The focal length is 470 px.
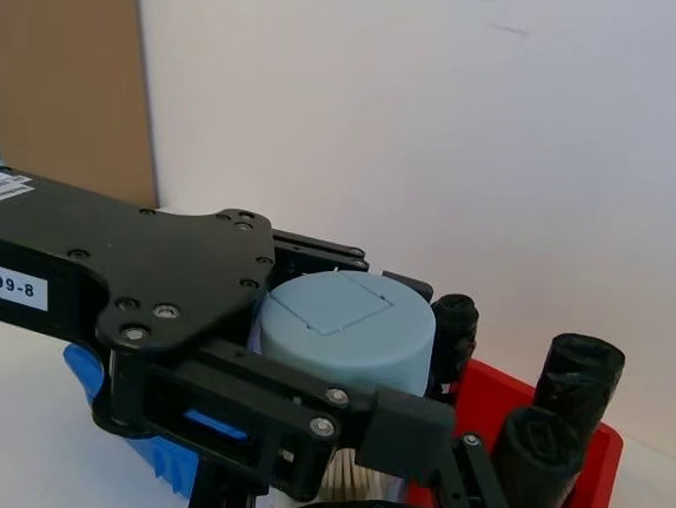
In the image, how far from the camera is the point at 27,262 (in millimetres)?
109

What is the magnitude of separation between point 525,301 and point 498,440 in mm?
264

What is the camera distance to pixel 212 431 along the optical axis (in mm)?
96

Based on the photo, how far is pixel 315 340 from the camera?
0.110m

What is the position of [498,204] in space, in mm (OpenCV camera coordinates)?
(164, -50, 478)

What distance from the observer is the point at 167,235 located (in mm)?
134

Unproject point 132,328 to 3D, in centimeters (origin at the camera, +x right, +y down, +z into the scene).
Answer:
(-4.3, 1.5, 9.5)

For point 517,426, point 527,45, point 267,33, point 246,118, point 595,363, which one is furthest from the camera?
point 246,118

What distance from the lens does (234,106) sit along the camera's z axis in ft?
2.189

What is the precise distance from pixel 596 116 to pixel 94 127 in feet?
2.284

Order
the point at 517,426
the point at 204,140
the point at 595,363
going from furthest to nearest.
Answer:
the point at 204,140 > the point at 595,363 > the point at 517,426

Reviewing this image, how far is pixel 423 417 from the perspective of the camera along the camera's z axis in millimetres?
95

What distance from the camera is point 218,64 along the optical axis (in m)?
0.658

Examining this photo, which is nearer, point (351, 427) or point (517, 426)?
point (351, 427)

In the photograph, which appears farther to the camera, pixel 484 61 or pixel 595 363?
pixel 484 61

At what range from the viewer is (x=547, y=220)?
1.486ft

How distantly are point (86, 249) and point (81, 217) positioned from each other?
0.020 meters

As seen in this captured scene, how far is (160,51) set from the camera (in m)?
0.728

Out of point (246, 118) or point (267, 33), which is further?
point (246, 118)

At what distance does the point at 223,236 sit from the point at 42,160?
0.694 m

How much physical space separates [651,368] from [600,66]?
10.96 inches

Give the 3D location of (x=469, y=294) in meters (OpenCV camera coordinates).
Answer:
(0.150, 0.046, 0.533)

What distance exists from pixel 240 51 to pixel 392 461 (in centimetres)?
63.1
